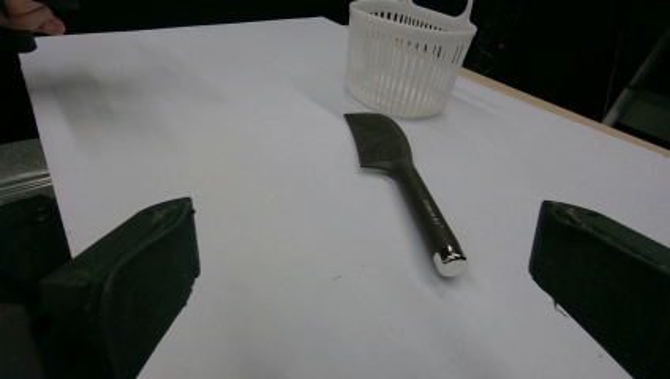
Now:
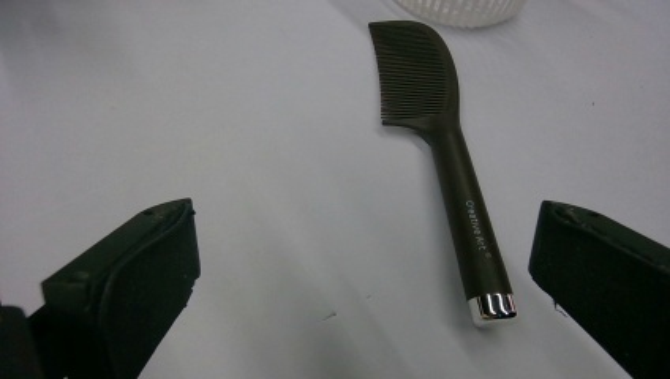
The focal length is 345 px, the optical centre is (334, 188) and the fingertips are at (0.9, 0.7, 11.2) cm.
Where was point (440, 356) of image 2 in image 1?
[418, 299]
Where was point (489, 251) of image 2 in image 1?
[442, 225]
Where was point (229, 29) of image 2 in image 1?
[243, 115]
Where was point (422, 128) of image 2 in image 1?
[388, 168]
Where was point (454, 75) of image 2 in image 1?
[405, 139]
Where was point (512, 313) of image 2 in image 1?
[462, 257]
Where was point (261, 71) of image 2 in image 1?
[268, 139]
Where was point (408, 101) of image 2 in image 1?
[376, 153]
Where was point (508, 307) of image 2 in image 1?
[458, 251]
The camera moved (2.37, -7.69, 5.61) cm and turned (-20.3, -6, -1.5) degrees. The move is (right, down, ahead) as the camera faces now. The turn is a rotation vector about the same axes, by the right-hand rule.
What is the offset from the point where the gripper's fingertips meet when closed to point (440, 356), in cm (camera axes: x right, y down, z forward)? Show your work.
Match in image 1: (418, 299)
Lens distortion: small
Without the rotation = (418, 299) rotated by (20.3, 6, 1.5) degrees = (451, 177)
Shift in y = 177 − 356 = -179 px
Pixels from centre = 177 − 188 = -11 px
Depth = (focal length × move down − pixels from centre × move ahead) ÷ shift = (345 × (-7.69) − (-11) × 5.61) ÷ (-179) = (-2653.05 − (-61.71)) ÷ (-179) = -2591.34 ÷ (-179) = 14.5 cm
Right of the camera = (x − centre x) × depth ÷ focal length = (440 − 334) × 14.5 ÷ 345 = 4.5 cm
Down from the camera = (y − centre y) × depth ÷ focal length = (356 − 188) × 14.5 ÷ 345 = 7.1 cm
From the fingertips = (right, down, depth) − fingertips = (4.5, 7.1, 14.5) − (0.9, 0.7, 11.2) = (3.6, 6.4, 3.3) cm
Would closing now pinch that exact spot? no
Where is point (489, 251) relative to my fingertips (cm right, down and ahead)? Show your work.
Match in image 1: (442, 225)
Lens distortion: small
Without the rotation = (442, 225) rotated by (20.3, 6, 1.5) degrees = (487, 103)
Shift in y = 103 − 251 = -148 px
Pixels from centre = 103 − 188 = -85 px
Depth = (focal length × move down − pixels from centre × move ahead) ÷ shift = (345 × (-7.69) − (-85) × 5.61) ÷ (-148) = (-2653.05 − (-476.85)) ÷ (-148) = -2176.2 ÷ (-148) = 14.7 cm
Right of the camera = (x − centre x) × depth ÷ focal length = (489 − 334) × 14.7 ÷ 345 = 6.6 cm
Down from the camera = (y − centre y) × depth ÷ focal length = (251 − 188) × 14.7 ÷ 345 = 2.7 cm
From the fingertips = (right, down, depth) − fingertips = (6.6, 2.7, 14.7) − (0.9, 0.7, 11.2) = (5.7, 2.0, 3.5) cm
Would closing now pinch that exact spot? no
